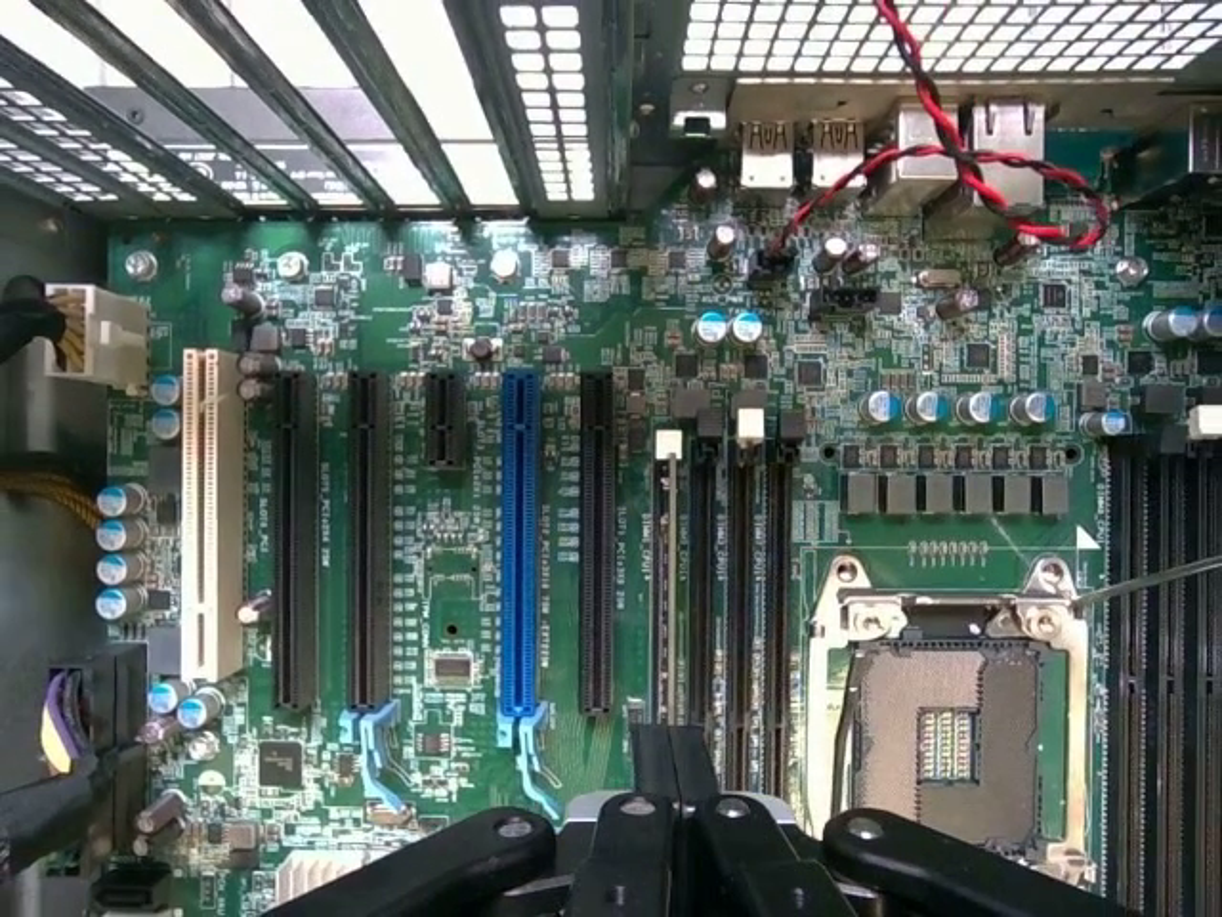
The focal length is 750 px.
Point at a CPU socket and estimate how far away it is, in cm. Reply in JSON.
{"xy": [949, 719], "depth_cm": 20.4}
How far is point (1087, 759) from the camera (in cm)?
20.4
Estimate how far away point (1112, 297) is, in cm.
20.4
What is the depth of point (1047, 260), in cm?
20.4
